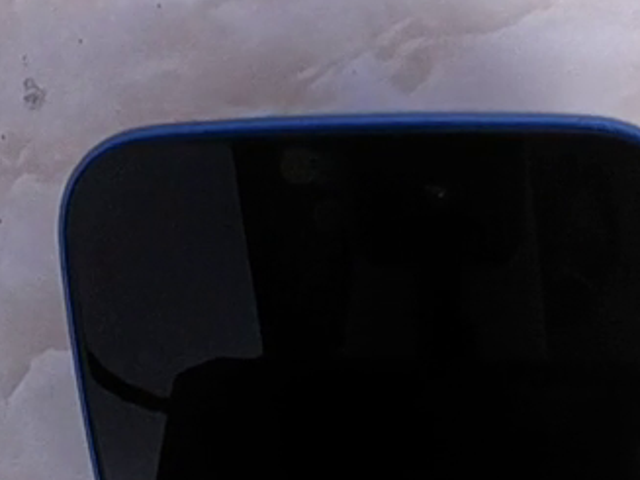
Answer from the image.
Input: Need depth of the spot at pixel (81,18) from the camera. Report lengths in inches.
Output: 4.0 inches.
Input: What's the distance to the spot at pixel (595,218) from the camera position, in inches?
Output: 3.0 inches.
Input: Determine whether the spot at pixel (398,42) is positioned at a distance of less than 2 inches from the camera.
Output: Nope.
Input: Give the depth of the spot at pixel (594,51) relative to the camera. Report lengths in inches.
Output: 3.5 inches.
Input: How far is the spot at pixel (380,53) located from the spot at pixel (333,30), in inches?
Output: 0.3 inches.
Input: Compute the depth of the spot at pixel (333,30) in camera coordinates. Report lengths in inches.
Output: 3.7 inches.
